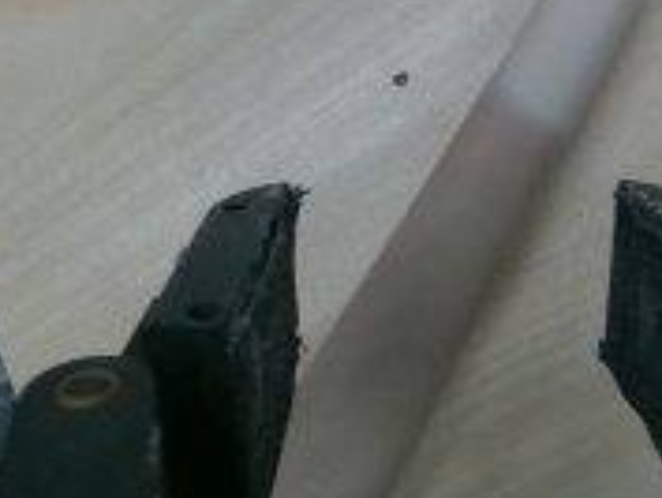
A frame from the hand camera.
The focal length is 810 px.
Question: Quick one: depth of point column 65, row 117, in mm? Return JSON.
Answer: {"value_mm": 171}

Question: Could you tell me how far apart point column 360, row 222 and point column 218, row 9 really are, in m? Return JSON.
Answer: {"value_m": 0.052}

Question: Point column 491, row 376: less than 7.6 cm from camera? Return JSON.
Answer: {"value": false}

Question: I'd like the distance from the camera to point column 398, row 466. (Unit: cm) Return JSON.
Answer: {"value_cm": 15.3}

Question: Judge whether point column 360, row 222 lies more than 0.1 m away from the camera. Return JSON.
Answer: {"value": true}

